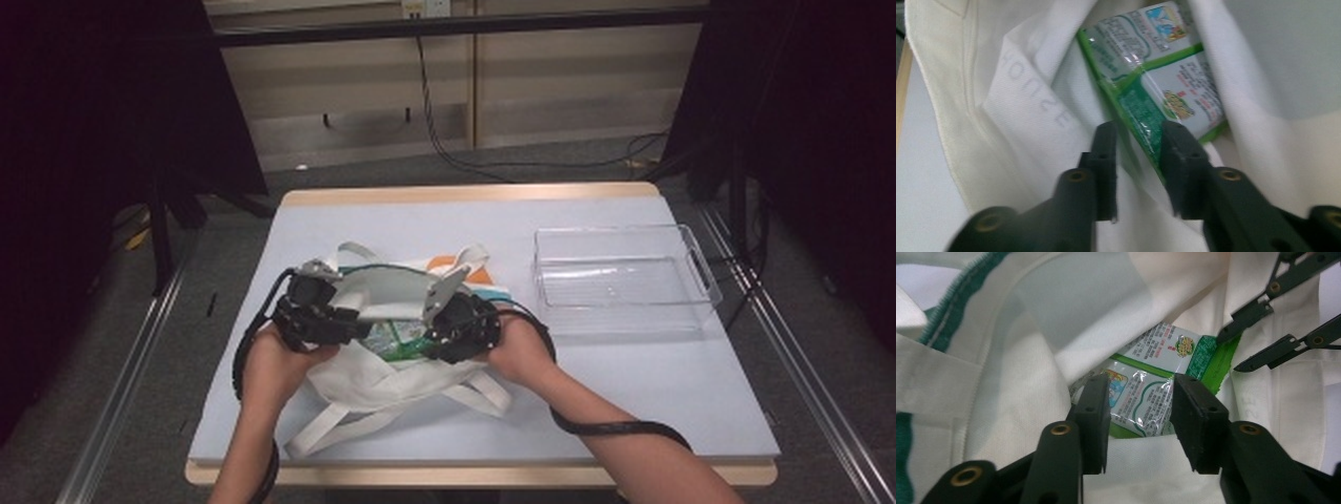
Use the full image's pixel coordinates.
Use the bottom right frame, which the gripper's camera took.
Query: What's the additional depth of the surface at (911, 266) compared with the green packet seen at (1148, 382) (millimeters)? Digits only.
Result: 54
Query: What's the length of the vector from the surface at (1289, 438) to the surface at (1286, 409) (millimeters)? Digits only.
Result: 23
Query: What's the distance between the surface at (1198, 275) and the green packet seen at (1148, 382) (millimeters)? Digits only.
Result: 115
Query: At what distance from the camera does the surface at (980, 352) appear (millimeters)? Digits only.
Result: 104
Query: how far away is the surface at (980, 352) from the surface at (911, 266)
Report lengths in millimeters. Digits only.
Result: 202
